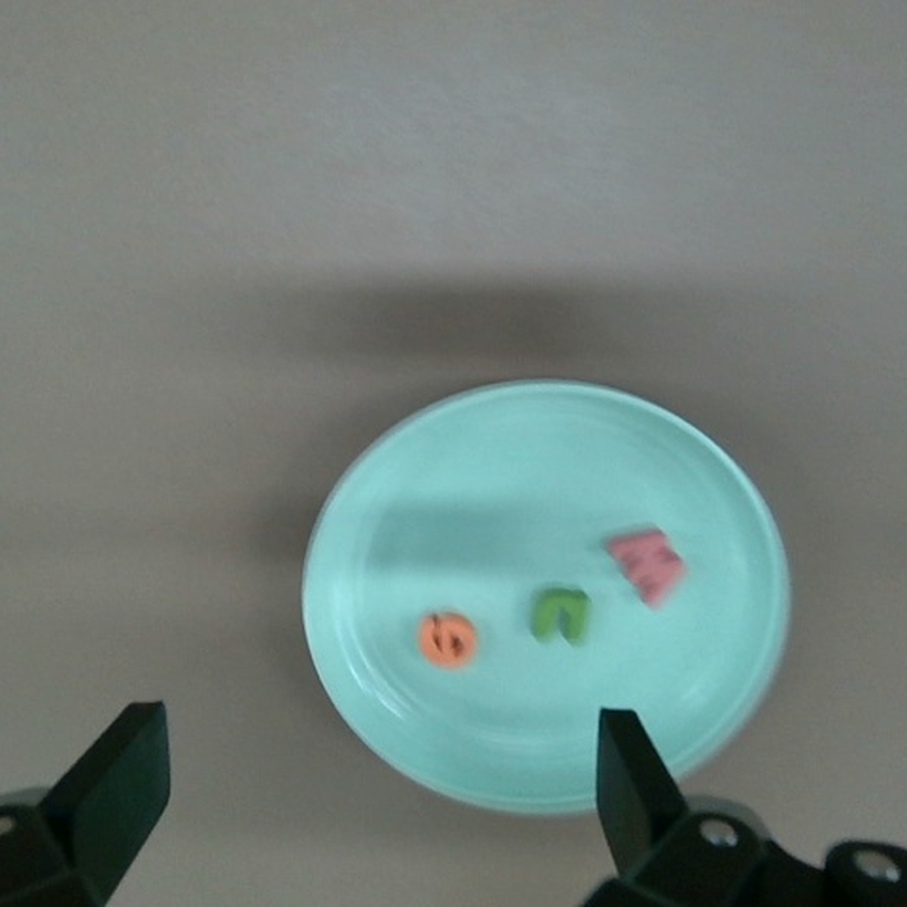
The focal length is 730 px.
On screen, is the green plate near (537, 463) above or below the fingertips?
above

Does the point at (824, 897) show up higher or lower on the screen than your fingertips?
lower

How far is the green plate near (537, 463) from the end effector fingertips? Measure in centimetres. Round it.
16 cm

